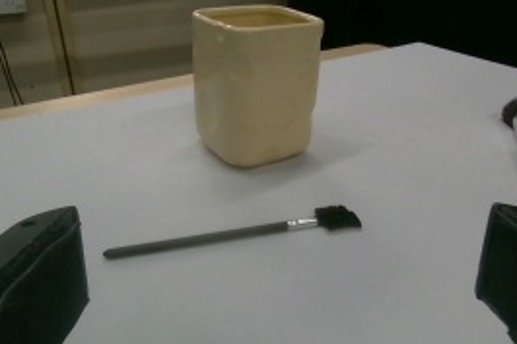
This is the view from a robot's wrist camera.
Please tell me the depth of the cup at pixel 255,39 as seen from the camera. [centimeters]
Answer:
27.8cm
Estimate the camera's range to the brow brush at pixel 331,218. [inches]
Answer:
11.0in
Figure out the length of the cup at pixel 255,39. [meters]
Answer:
0.134m
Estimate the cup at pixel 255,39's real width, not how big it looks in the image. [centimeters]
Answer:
9.3cm
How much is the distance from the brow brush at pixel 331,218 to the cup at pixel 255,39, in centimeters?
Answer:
12.8cm
